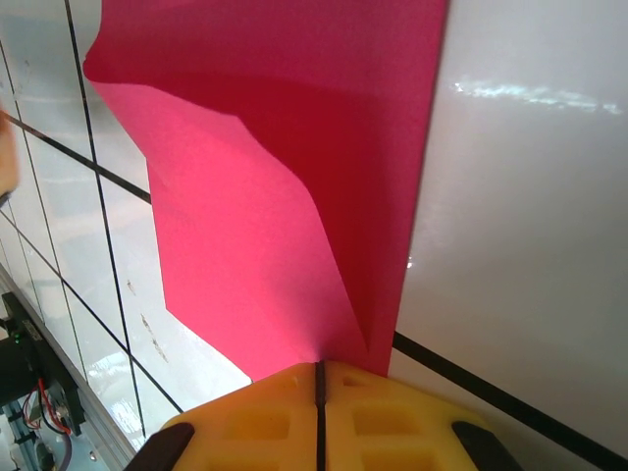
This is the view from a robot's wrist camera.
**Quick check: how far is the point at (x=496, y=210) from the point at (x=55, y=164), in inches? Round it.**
8

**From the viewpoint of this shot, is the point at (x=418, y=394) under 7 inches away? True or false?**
True

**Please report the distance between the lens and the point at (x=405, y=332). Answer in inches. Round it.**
3

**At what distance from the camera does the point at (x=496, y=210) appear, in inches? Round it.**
2

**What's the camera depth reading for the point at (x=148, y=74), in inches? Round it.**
4

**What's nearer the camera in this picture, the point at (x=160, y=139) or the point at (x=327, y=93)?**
point at (x=327, y=93)

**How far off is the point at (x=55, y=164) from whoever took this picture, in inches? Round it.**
8

